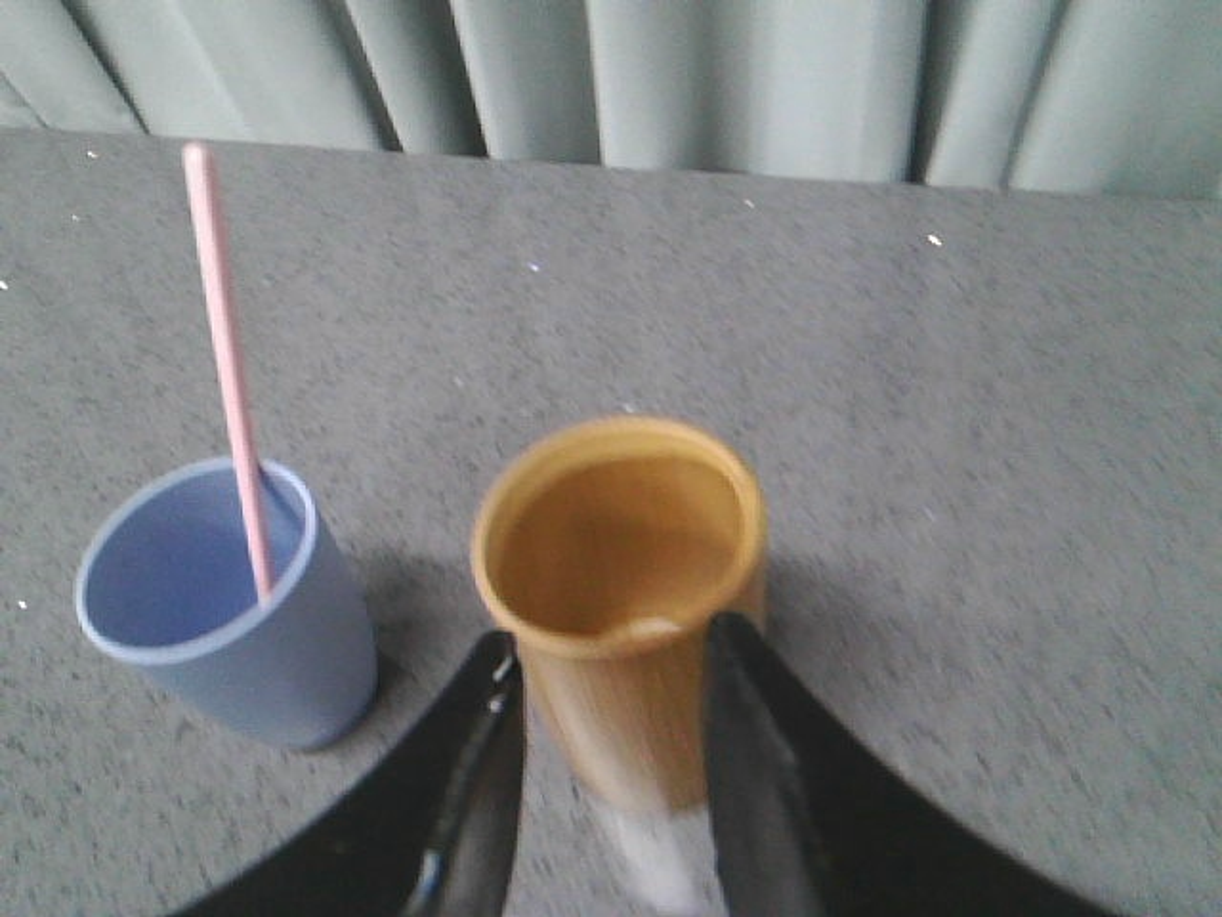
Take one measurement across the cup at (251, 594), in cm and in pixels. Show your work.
Actual size ≈ 10.9 cm
Opposite edges: (116, 511), (375, 671)
Size in pixels = √((375 - 116)² + (671 - 511)²) = 304 px
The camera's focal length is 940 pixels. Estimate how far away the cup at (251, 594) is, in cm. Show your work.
Distance = focal length × actual size / size in pixels = 940 × 10.9 / 304 = 33.7 cm
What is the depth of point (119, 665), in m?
0.408
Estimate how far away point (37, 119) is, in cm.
72.9
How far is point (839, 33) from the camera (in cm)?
49.7
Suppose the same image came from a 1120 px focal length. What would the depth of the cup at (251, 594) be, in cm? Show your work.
Distance = focal length × actual size / size in pixels = 1120 × 10.9 / 304 = 40.2 cm
